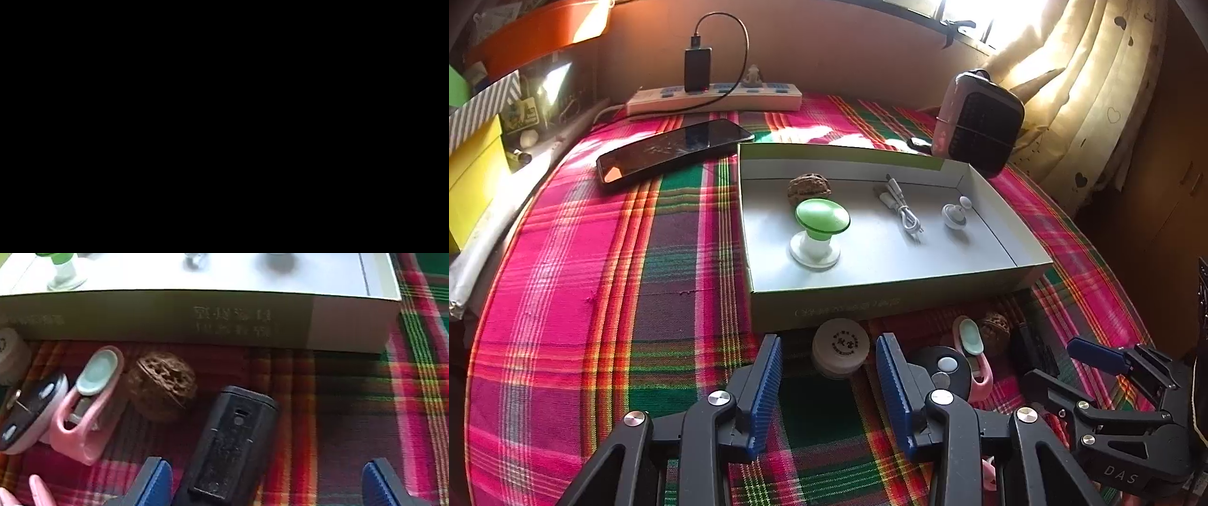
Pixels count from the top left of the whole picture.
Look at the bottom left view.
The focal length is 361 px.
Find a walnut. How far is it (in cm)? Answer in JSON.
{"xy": [162, 386], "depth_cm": 13.2}
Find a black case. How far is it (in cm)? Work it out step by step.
Position in the image: (222, 472)
Edge pixels: (189, 462), (257, 488)
Size in pixels = √((257 − 189)² + (488 − 462)²) = 73 px
Physical size ≈ 2.4 cm
Distance = focal length × physical size ÷ size in pixels = 361 × 2.4 ÷ 73 = 11.9 cm
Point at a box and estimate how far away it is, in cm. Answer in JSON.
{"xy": [173, 326], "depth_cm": 16.0}
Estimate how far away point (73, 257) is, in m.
0.202
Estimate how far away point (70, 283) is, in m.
0.200
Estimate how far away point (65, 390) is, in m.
0.135
